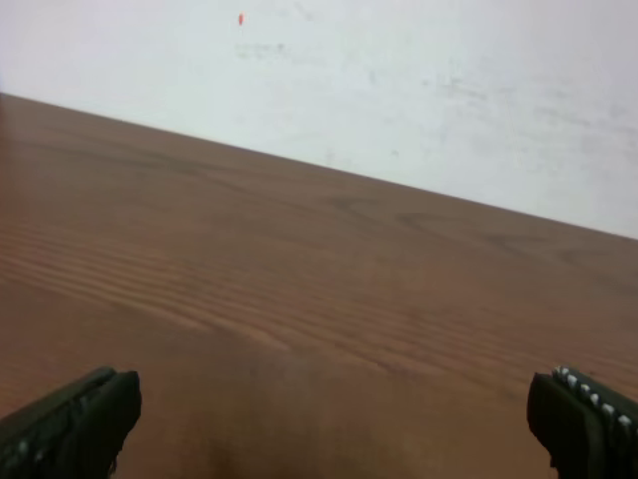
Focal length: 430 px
Q: From the viewpoint of this shot, is the white wall at <468, 92> under 99 cm away?
Options: No | Yes
A: Yes
Q: Pixel <550, 89> — depth?
Options: 99.9 cm | 50.7 cm
A: 50.7 cm
Q: Give me the depth of pixel <606, 213>.
Options: 85.2 cm | 57.2 cm | 127.1 cm | 38.3 cm
A: 57.2 cm
